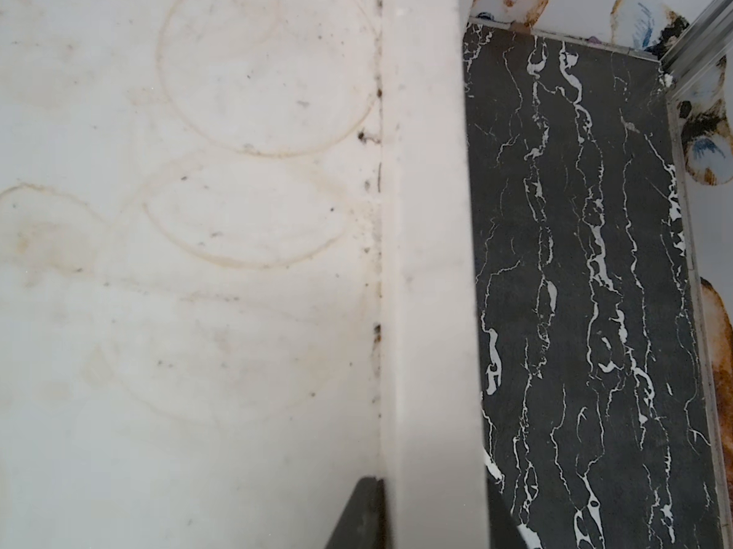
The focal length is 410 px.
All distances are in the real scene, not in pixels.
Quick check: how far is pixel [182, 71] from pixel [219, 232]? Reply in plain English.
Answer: Estimated: 4.6cm.
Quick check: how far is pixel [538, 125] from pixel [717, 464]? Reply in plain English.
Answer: Estimated: 34.7cm.
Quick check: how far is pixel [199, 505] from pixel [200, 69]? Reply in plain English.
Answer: Estimated: 10.5cm.
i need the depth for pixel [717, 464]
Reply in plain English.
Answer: About 33.7cm.
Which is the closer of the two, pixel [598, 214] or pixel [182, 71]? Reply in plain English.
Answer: Closer: pixel [182, 71]
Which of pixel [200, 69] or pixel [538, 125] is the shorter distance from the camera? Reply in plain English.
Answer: Pixel [200, 69], it seems.
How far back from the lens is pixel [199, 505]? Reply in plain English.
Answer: Close to 10.1cm.
